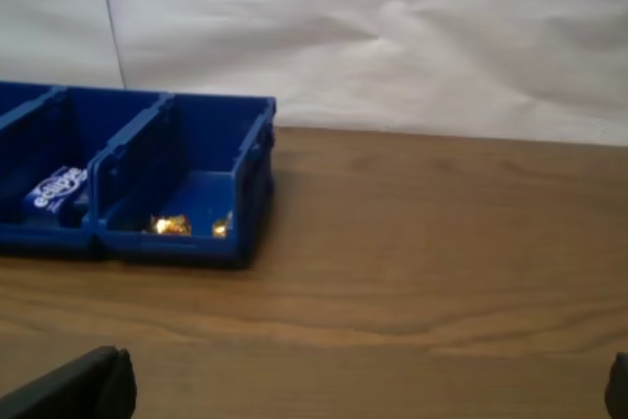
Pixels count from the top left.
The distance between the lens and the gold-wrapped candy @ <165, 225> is 0.377 meters.
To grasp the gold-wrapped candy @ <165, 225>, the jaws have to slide left.
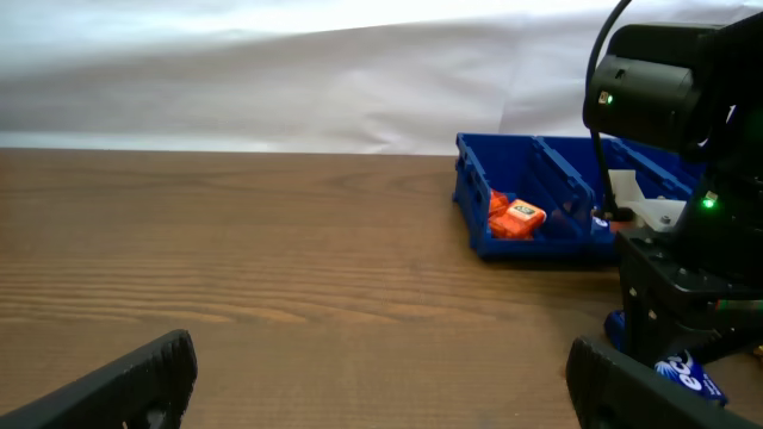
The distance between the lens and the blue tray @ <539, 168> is 0.447 meters.
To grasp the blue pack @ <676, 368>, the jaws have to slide right.
